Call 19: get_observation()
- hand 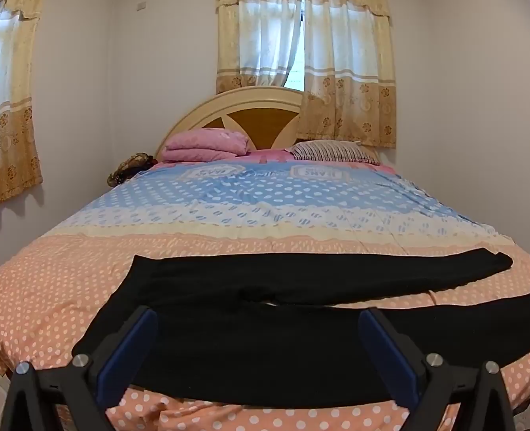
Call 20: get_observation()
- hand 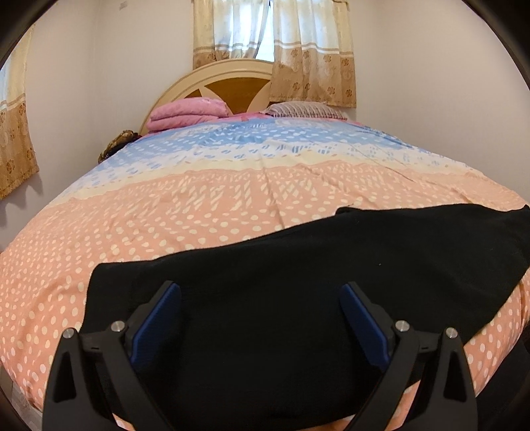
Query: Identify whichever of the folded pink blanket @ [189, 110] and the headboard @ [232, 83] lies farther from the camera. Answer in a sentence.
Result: For the folded pink blanket @ [189, 110] versus the headboard @ [232, 83], the deeper object is the headboard.
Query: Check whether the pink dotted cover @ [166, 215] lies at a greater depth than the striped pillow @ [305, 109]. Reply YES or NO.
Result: NO
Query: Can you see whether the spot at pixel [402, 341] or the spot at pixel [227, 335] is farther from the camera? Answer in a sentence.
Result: Between the spot at pixel [402, 341] and the spot at pixel [227, 335], the object deeper in the scene is the spot at pixel [227, 335].
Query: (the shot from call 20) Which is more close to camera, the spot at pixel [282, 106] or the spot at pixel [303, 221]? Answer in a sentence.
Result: From the camera's viewpoint, the closer of the spot at pixel [282, 106] and the spot at pixel [303, 221] is the spot at pixel [303, 221].
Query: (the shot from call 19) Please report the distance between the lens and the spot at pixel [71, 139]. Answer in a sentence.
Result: The picture puts the spot at pixel [71, 139] at a depth of 141.0 cm.
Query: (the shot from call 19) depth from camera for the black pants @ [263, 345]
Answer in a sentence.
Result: The camera's distance to the black pants @ [263, 345] comes out to 25.6 cm.
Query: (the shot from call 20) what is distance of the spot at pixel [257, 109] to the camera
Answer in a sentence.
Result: From the lens, the spot at pixel [257, 109] is about 158.4 cm away.
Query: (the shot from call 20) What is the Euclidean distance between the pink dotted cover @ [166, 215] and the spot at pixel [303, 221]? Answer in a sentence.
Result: A straight line from the pink dotted cover @ [166, 215] to the spot at pixel [303, 221] would be 17.9 cm long.
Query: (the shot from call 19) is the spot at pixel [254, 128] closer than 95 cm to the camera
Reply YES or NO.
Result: NO
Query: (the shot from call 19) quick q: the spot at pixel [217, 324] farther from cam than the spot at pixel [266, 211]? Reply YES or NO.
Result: NO
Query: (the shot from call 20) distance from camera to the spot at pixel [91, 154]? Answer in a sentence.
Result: From where the picture was taken, the spot at pixel [91, 154] is about 136.4 cm away.
